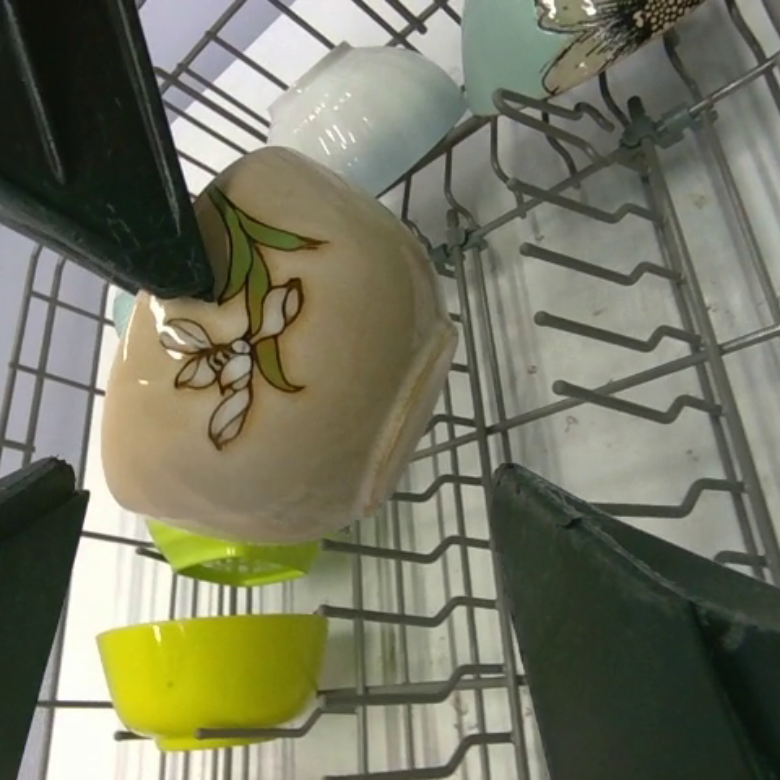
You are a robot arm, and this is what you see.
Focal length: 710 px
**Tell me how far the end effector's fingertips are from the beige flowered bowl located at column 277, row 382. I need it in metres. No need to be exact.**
0.02 metres

